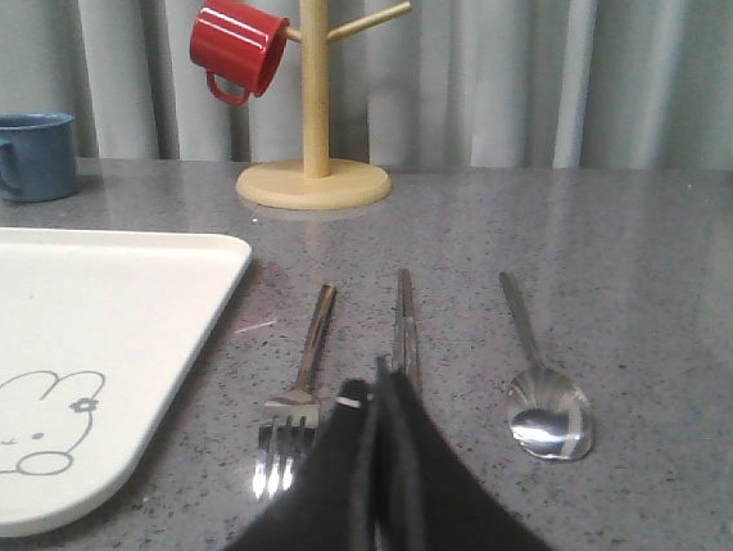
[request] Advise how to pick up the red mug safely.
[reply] Grip it firmly and lift it up off its peg before pulling it away.
[request] From the camera, how far is the spoon at (541, 396)? No need to be exact.
[reply] ~292 mm.
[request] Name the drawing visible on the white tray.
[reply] A simple line-drawn animal face
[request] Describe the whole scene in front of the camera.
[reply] A speckled dark countertop holds a white tray on the left and a row of metal cutlery, including a fork and a spoon. Behind them, a red mug hangs from a wooden mug stand and a blue mug sits at the left edge. A pale, ridged backdrop runs along the back, and dark gripper fingers reach in from the bottom.
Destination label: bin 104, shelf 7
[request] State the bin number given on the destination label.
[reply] Bin 104
